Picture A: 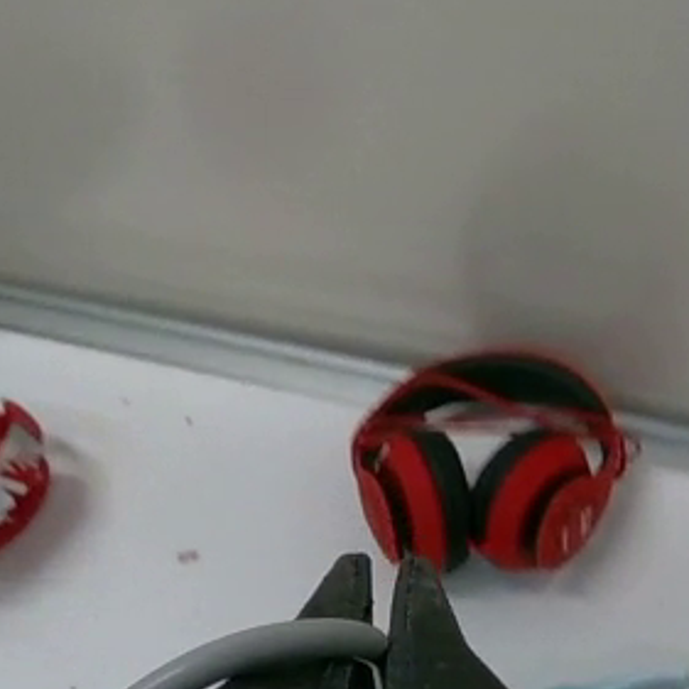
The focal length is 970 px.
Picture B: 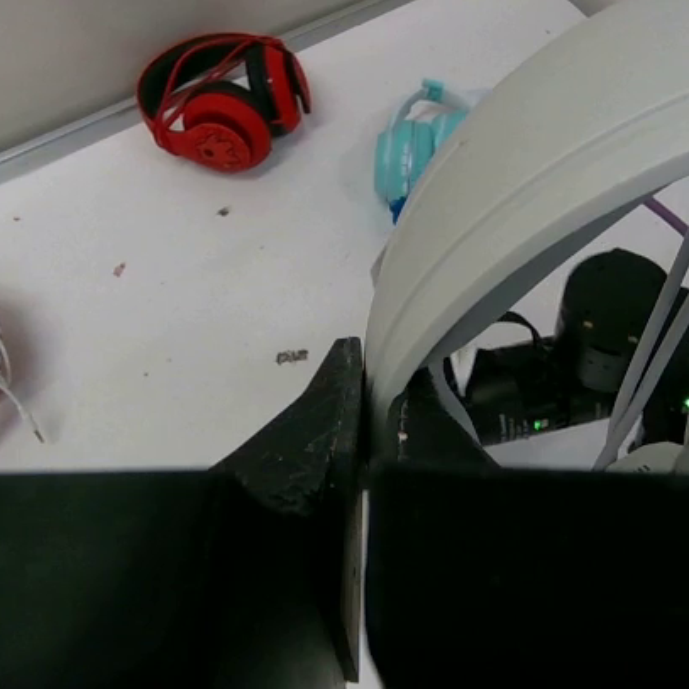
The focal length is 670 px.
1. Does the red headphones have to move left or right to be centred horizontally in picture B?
right
